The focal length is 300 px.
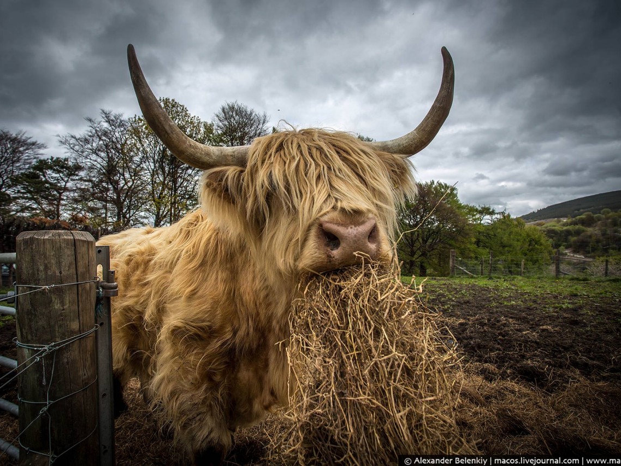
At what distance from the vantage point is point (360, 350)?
128 centimetres

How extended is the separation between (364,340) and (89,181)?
20.5 meters

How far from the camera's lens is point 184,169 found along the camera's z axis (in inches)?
633

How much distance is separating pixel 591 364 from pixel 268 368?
13.2 feet

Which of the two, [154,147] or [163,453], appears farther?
[154,147]

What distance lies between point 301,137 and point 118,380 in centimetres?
282

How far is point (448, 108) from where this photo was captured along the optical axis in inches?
90.5

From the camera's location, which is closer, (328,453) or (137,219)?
(328,453)

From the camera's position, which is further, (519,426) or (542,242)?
(542,242)

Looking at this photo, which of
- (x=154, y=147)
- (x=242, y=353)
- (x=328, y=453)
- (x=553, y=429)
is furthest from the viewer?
(x=154, y=147)

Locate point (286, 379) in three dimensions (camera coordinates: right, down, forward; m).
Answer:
(-0.17, 1.00, 2.01)

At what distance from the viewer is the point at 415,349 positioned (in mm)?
1315

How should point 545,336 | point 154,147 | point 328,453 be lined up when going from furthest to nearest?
point 154,147 → point 545,336 → point 328,453

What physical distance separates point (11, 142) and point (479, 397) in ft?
82.8

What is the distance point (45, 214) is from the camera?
16765 mm

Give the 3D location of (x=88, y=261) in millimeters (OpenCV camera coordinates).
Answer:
(-1029, 133, 1333)

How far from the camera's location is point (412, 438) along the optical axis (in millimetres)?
1161

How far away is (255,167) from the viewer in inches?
75.0

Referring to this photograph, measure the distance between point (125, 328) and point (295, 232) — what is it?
195 cm

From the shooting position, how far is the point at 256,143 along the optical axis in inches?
79.9

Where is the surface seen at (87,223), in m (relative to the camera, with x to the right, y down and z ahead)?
(-12.47, -0.55, 16.07)

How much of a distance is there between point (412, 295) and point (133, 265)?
8.01 feet

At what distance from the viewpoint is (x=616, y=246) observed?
17.7 m
